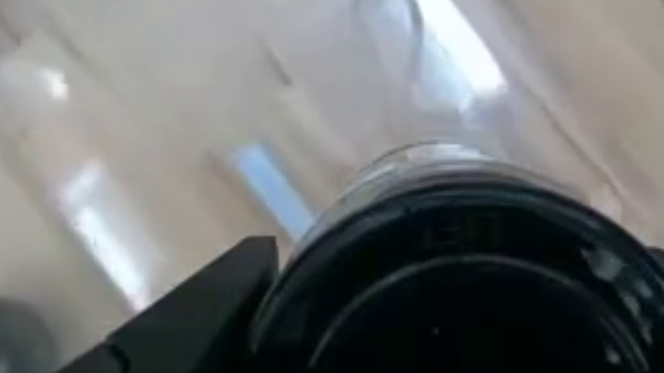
Prompt: Could you estimate how far the spot at pixel [158, 196] is from the camera?
A: 149 millimetres
B: 87 millimetres
C: 257 millimetres
D: 50 millimetres
Response: C

Prompt: Could you estimate how far the spot at pixel [416, 189] is from the camera?
A: 24 millimetres
B: 13 millimetres
C: 43 millimetres
D: 78 millimetres
Response: D

Prompt: Could you estimate how far the spot at pixel [343, 222] is from the camera?
A: 51 millimetres
B: 122 millimetres
C: 79 millimetres
D: 189 millimetres
Response: C

Prompt: Could you estimate how far the spot at pixel [594, 318] is from the camera?
A: 73 millimetres
B: 39 millimetres
Response: A

Prompt: Could you estimate how far the spot at pixel [411, 211] is from the camera?
A: 16 millimetres
B: 77 millimetres
C: 35 millimetres
Response: B

